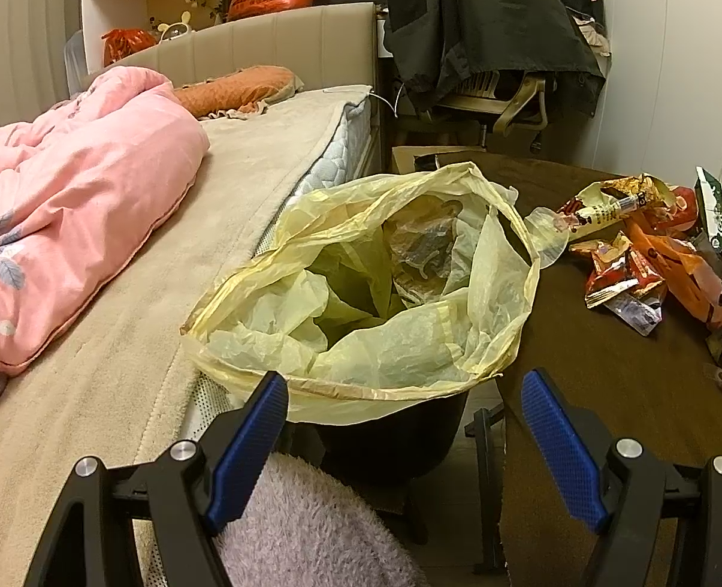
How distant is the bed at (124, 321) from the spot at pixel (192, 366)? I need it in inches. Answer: About 3.9 inches.
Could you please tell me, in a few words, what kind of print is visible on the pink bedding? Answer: Blue-grey leaf-like shapes
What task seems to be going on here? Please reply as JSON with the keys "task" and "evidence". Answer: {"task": "probably clearing snack wrappers into the lined bin", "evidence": "the open gripper is facing a lined bin, with crumpled wrappers on the brown surface beside it"}
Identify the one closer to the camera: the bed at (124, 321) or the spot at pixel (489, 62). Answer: It looks like the bed at (124, 321) is nearer.
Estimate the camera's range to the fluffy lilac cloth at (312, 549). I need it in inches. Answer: I'd say 7.8 inches.
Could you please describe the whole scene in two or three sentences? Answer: This is a bedroom, with a bed on the left and a brown surface on the right that has crumpled snack wrappers on it. Between them is a dark bin lined with a pale yellow plastic bag, and a chair draped with dark clothing stands in the background. Two gripper fingers with blue pads reach in from the bottom of the view.
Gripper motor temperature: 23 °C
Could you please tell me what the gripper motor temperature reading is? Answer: The gripper motor temperature is 23 °C.
